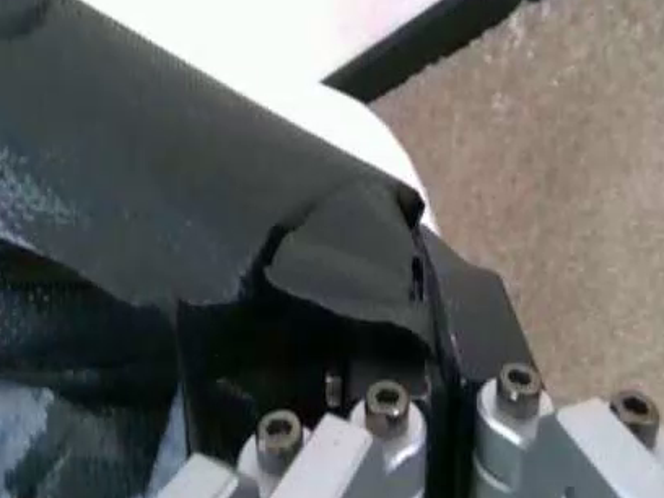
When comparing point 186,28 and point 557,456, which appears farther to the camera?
point 186,28

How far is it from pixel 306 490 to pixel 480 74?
0.49 meters

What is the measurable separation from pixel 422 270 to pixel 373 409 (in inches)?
1.70

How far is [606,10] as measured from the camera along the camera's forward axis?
1.482 ft

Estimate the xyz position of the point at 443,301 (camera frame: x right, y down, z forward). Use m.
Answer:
(0.024, 0.008, 0.112)

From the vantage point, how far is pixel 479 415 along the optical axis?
9.0cm

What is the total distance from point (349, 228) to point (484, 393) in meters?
0.05

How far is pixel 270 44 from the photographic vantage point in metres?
0.53

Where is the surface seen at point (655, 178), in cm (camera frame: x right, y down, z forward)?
(25.4, -4.2, 40.3)

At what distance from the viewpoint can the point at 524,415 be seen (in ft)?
0.29

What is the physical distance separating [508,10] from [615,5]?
9.5 centimetres

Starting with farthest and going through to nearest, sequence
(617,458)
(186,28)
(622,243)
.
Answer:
(186,28), (622,243), (617,458)

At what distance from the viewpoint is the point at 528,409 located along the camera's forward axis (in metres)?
0.09

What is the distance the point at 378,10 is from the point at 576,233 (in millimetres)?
239

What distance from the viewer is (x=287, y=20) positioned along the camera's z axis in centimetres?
50.7

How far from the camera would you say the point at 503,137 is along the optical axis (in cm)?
48.9

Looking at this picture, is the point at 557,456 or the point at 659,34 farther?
the point at 659,34

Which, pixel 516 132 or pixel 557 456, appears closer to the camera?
pixel 557 456

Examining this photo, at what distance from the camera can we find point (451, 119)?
0.53m

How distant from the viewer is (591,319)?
0.41 metres

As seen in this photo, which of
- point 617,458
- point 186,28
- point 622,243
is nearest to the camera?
point 617,458

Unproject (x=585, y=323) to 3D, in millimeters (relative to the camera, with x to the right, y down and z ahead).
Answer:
(203, 45, 414)
